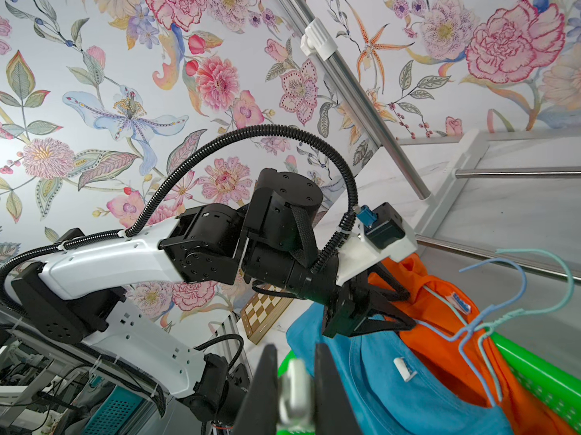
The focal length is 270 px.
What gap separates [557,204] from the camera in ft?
1.295

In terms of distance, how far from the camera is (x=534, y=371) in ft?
0.767

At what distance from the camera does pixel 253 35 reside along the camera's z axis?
744 mm

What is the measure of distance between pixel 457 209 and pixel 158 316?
0.823 metres

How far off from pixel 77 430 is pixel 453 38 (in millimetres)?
1390

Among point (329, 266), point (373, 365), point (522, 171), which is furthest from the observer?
point (522, 171)

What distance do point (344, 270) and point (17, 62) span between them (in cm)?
81.3

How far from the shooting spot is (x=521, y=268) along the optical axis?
1.199 feet

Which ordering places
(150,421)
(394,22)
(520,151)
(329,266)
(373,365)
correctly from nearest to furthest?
1. (329,266)
2. (373,365)
3. (520,151)
4. (394,22)
5. (150,421)

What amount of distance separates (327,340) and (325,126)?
2.167 ft

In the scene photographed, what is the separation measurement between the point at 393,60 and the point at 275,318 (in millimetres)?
675

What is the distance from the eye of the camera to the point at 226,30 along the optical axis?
2.354ft

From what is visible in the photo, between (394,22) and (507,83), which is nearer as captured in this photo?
(507,83)

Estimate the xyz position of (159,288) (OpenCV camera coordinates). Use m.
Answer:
(-0.379, 0.192, 0.787)

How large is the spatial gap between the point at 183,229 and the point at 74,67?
2.028ft

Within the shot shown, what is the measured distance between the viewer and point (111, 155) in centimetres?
68.5

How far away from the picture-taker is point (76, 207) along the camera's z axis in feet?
2.231

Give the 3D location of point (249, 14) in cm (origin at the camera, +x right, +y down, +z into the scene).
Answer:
(-11.2, -52.7, 73.0)

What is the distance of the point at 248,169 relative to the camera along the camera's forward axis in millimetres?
818

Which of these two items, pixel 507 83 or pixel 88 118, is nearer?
pixel 507 83

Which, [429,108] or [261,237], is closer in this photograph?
[261,237]

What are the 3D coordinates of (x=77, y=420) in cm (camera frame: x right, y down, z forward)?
(-66.6, 59.4, 86.4)

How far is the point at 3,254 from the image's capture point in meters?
0.645
